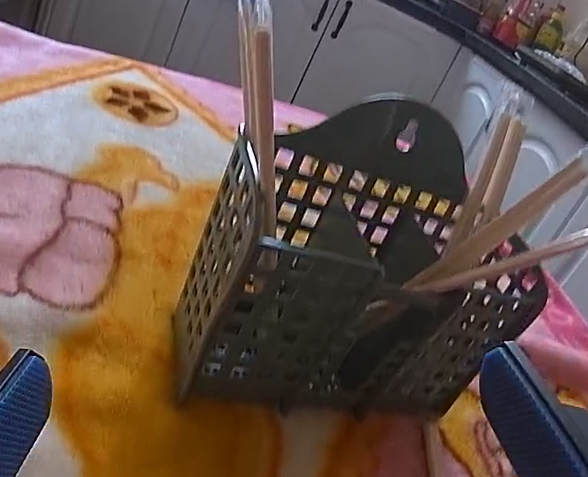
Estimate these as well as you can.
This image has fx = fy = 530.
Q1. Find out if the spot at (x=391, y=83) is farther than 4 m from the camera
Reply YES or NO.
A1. NO

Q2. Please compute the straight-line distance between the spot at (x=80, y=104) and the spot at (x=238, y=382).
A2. 0.323 m

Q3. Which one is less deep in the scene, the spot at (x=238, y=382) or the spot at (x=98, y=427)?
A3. the spot at (x=98, y=427)

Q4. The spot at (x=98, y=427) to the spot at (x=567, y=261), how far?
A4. 0.891 m

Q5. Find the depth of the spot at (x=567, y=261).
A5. 0.882 m

